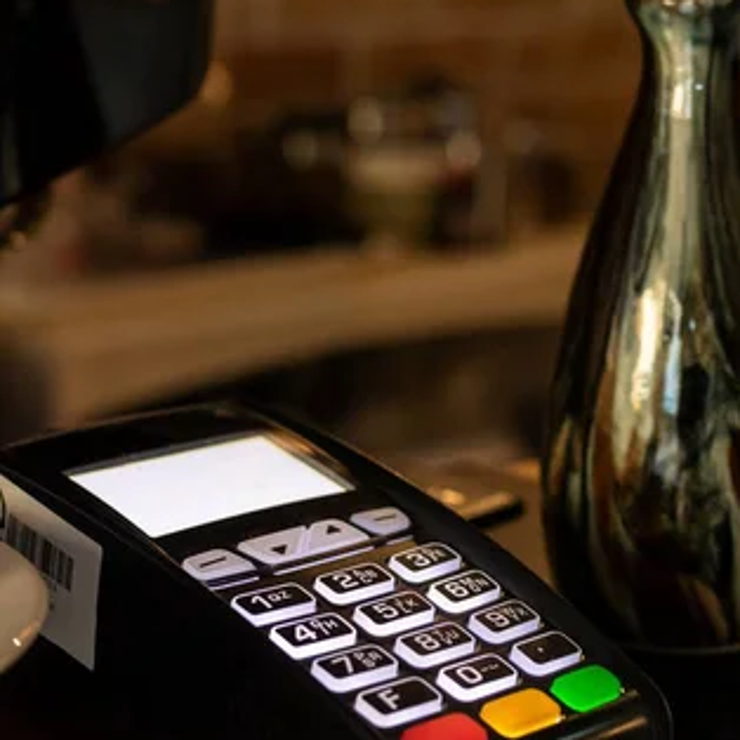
The depth of the vase neck is eighty-two centimetres.
Out of the spot at pixel (463, 642) and the spot at pixel (50, 123), the one further from the camera is the spot at pixel (50, 123).
The camera sees the card machine keypad at (408, 635) at a depth of seventy-four centimetres.
The spot at pixel (708, 460) lies at roughly eighty-two centimetres from the camera.
The depth of the spot at pixel (665, 15) is eighty-two centimetres.
